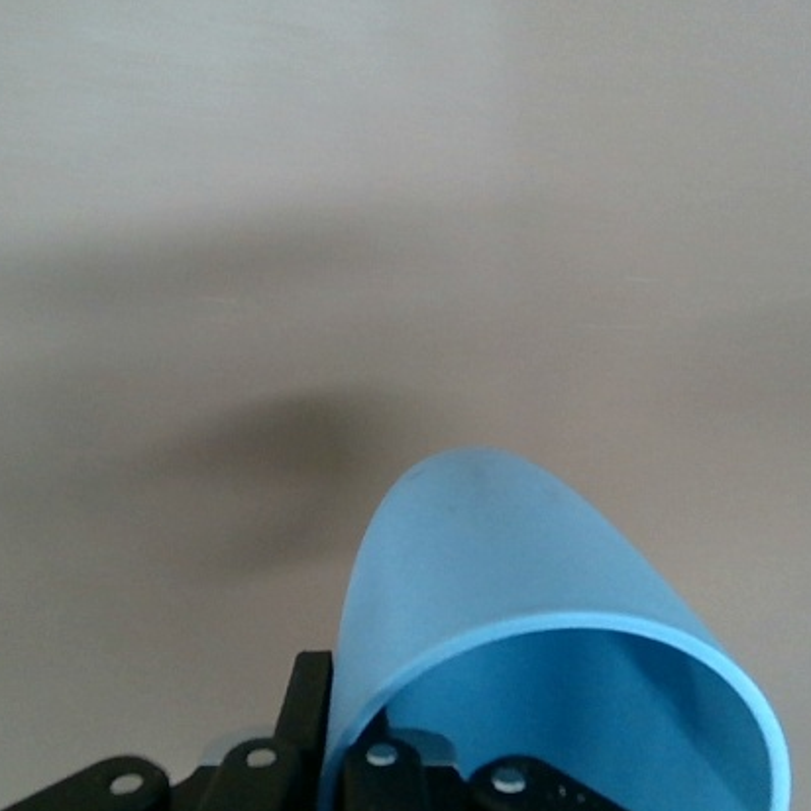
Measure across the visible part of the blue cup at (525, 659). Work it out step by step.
True span ≈ 7.2 cm
Edges: (336, 659), (731, 659)
Span in the image = 731 − 336 = 395 px
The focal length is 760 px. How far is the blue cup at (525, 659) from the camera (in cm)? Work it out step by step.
Depth = focal length × true span ÷ span in the image = 760 × 7.2 ÷ 395 = 13.9 cm
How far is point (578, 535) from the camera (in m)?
0.179
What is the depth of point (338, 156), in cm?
32.4
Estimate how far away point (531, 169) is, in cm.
34.3
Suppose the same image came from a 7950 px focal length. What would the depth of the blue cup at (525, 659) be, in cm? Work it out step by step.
Depth = focal length × true span ÷ span in the image = 7950 × 7.2 ÷ 395 = 144.9 cm
